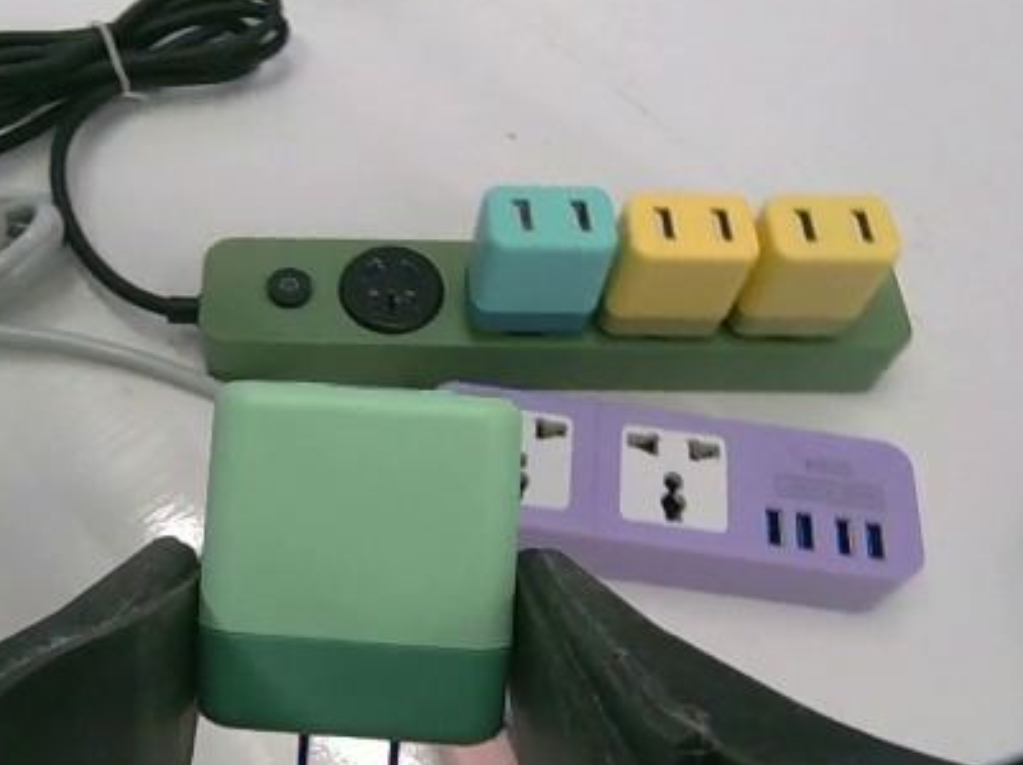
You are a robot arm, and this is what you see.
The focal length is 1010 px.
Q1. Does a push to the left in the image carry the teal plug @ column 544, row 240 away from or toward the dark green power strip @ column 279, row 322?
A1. toward

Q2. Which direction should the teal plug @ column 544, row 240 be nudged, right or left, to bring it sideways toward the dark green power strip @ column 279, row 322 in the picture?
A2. left

